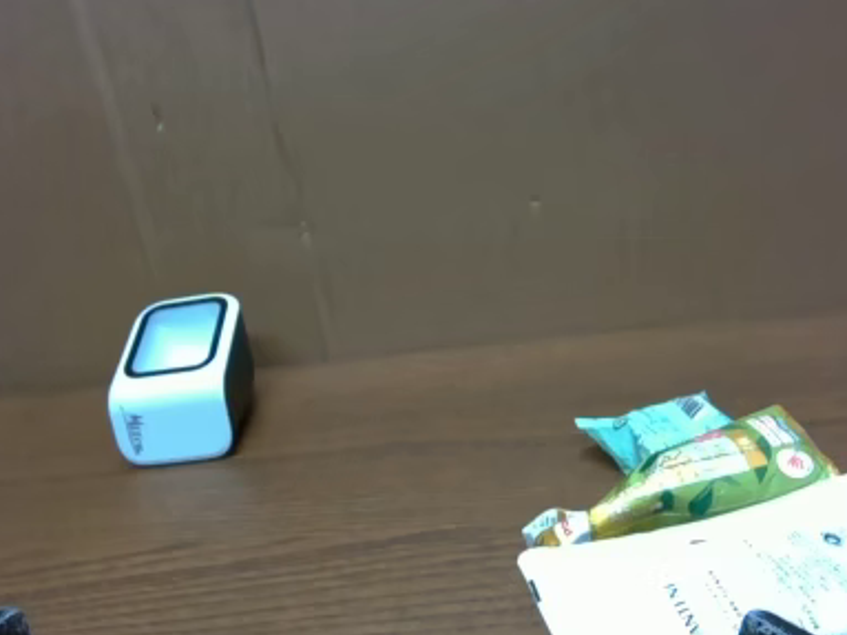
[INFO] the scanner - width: 10.7 cm
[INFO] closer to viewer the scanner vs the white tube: The white tube
